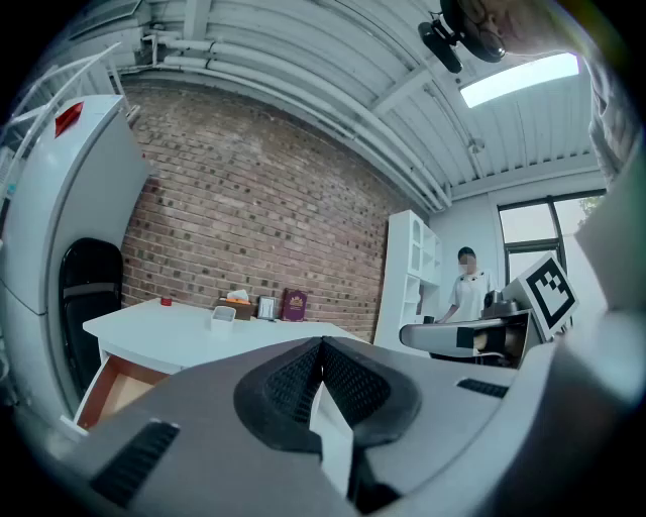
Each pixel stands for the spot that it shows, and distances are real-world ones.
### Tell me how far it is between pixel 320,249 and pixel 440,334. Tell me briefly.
As the crow flies, pixel 320,249 to pixel 440,334 is 1.108 meters.

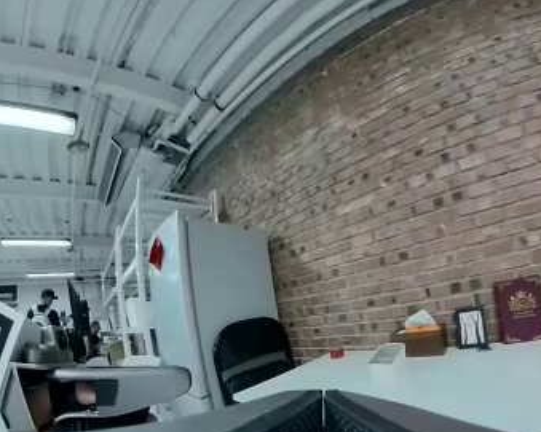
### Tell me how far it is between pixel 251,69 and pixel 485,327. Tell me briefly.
As the crow flies, pixel 251,69 to pixel 485,327 is 1.900 meters.

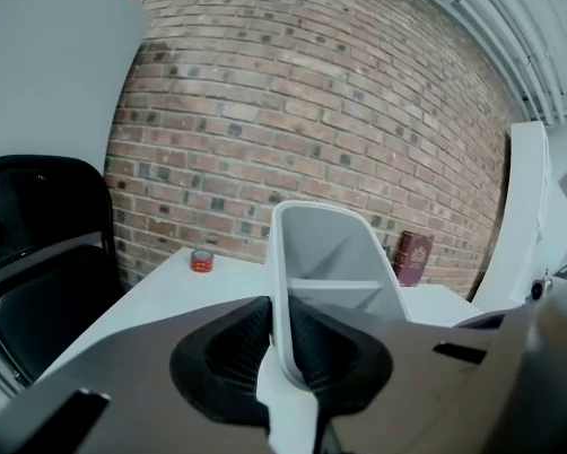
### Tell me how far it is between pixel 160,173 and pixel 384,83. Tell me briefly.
As the crow flies, pixel 160,173 to pixel 384,83 is 0.853 meters.

